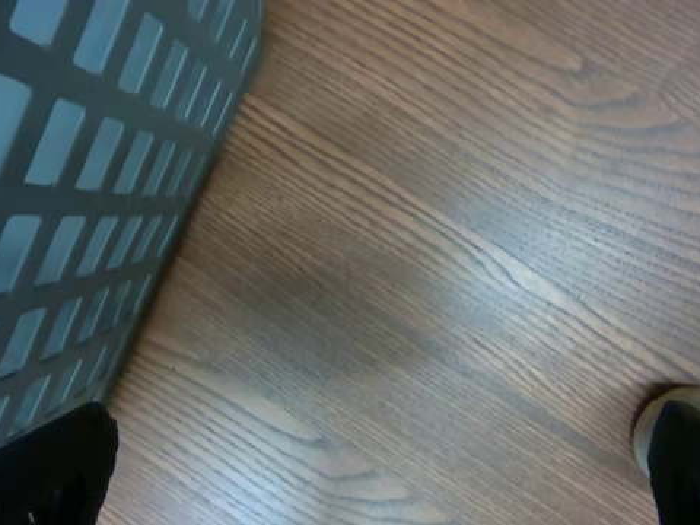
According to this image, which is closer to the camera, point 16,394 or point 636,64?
point 16,394

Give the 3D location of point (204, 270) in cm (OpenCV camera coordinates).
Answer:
(-9.3, 0.5, 30.9)

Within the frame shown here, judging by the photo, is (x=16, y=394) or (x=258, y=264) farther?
(x=258, y=264)

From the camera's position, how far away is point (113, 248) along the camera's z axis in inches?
8.03

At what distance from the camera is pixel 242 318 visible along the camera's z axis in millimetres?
308

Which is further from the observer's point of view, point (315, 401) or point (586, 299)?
point (315, 401)

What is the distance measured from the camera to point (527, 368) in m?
0.29

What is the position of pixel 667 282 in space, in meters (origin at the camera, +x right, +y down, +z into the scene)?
(0.192, 0.012, 0.277)

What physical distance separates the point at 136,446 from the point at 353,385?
0.506 feet

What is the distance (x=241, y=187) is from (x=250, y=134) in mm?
33

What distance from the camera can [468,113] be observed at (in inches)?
11.24

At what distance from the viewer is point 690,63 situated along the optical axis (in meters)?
0.27

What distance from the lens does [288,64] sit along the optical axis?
0.972 feet

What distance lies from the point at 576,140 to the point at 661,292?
0.345 ft

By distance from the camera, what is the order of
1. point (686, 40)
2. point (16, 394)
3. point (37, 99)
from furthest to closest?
1. point (686, 40)
2. point (16, 394)
3. point (37, 99)

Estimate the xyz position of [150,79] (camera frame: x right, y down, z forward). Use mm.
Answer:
(-72, -66, 172)

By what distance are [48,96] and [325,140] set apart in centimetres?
18.3

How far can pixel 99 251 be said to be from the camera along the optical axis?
7.63 inches

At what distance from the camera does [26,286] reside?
15.6 cm

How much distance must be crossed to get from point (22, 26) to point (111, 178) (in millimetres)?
72

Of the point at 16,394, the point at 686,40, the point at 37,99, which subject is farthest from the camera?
the point at 686,40

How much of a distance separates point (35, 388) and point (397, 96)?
238mm

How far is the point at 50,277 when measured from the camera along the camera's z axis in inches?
6.59
